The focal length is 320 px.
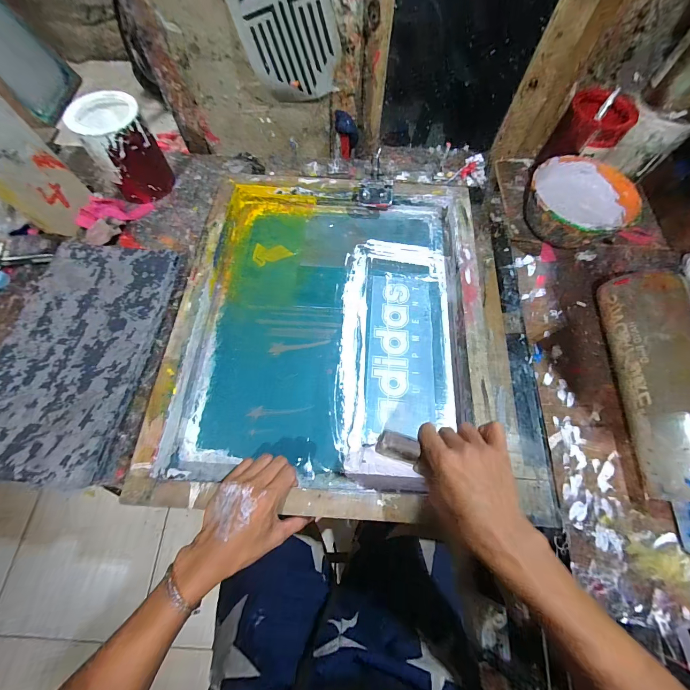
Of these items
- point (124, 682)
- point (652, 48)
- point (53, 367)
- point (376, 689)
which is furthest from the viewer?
point (652, 48)

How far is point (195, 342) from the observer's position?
1.589 feet

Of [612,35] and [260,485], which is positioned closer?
[260,485]

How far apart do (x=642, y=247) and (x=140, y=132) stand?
0.90 meters

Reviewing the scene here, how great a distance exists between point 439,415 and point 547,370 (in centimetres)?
19.5

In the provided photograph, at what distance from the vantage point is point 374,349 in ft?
1.66

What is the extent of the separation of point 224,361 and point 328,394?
0.17 metres

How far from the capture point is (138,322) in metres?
0.50

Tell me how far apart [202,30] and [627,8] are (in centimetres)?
66.3

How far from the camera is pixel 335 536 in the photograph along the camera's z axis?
94.8cm

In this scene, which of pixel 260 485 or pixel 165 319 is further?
pixel 165 319

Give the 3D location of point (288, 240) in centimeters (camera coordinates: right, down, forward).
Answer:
(-10.3, -18.9, 58.8)

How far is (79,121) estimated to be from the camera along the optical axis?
1.681 ft

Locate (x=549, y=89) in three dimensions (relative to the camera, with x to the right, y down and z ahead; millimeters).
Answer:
(406, -509, 644)

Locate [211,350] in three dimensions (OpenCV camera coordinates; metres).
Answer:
(-0.208, 0.008, 0.503)

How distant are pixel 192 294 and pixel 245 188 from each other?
246 millimetres

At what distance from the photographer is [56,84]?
1544mm

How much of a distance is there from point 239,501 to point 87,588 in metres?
0.91

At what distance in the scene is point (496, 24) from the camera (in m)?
0.59

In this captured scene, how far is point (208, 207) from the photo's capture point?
0.62 m

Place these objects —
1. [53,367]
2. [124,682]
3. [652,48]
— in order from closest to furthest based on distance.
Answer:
1. [124,682]
2. [53,367]
3. [652,48]

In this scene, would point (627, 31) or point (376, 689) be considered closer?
point (376, 689)

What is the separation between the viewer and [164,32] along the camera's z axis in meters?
0.54
